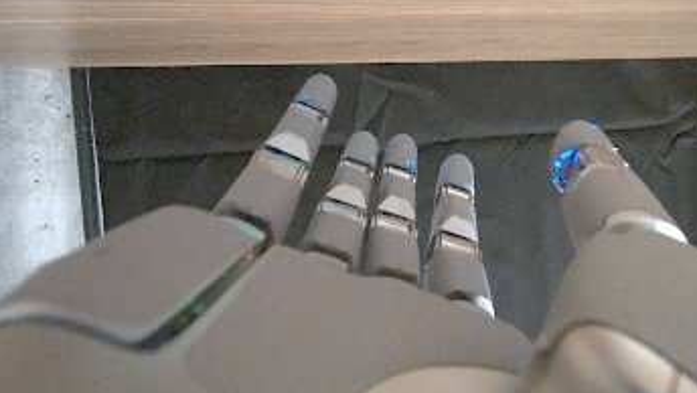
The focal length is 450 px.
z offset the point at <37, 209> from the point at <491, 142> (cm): 27
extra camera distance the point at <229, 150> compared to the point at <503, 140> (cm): 22
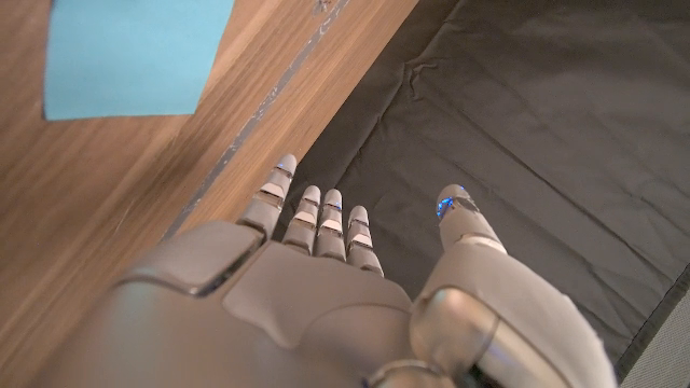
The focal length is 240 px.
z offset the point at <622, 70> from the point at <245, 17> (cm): 30
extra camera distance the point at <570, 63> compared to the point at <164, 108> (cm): 31
